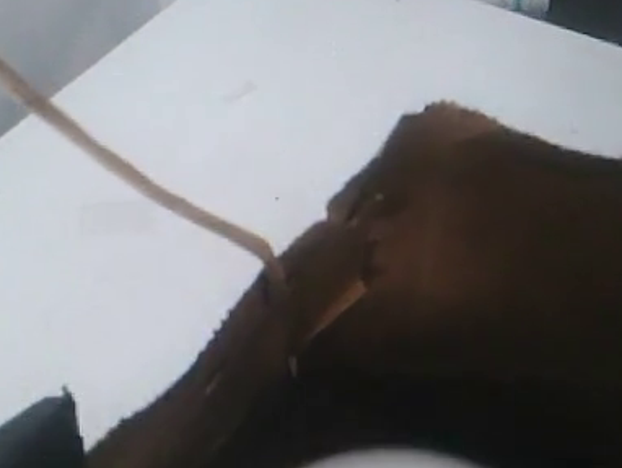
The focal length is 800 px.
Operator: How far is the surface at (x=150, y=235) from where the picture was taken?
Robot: 514 mm
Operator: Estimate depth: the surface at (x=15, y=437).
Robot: 103 mm
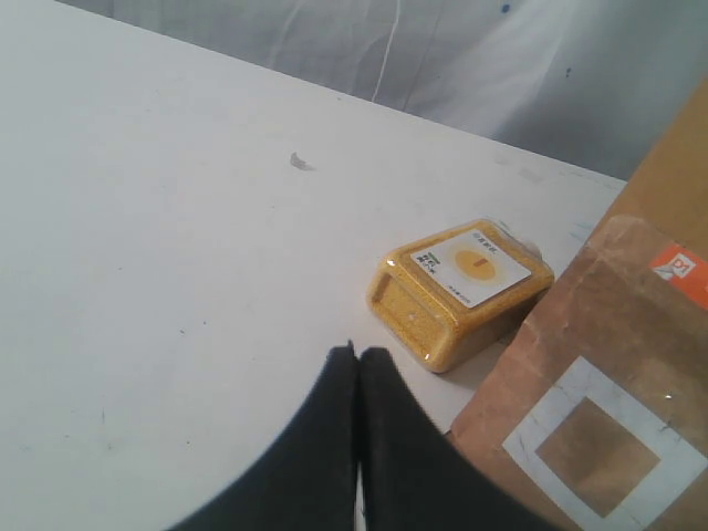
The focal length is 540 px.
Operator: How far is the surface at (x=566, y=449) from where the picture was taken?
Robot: 260 mm
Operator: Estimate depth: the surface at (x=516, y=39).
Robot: 745 mm
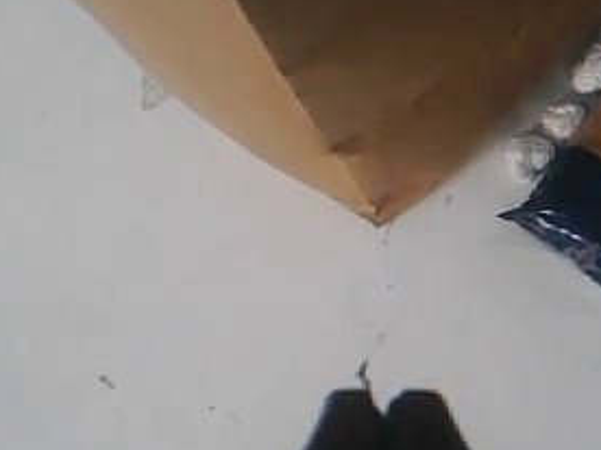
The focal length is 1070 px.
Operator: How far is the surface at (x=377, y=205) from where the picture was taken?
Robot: 404 mm
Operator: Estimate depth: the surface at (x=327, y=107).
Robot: 323 mm
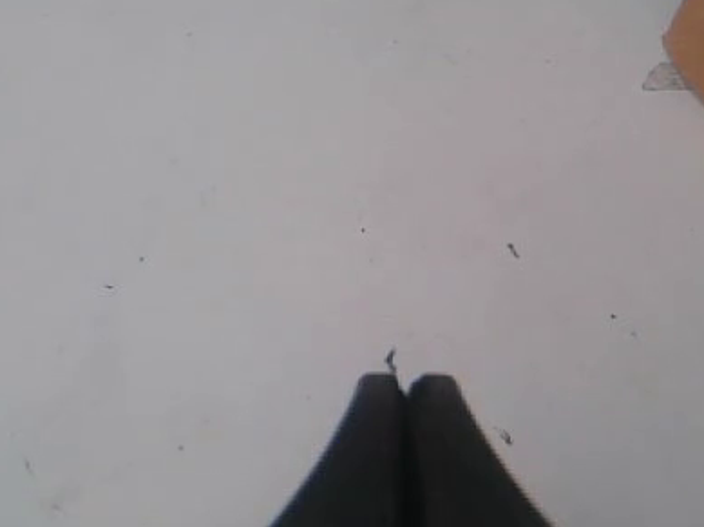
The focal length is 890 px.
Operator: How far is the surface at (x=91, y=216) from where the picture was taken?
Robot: 351 mm
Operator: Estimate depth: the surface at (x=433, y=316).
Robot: 305 mm
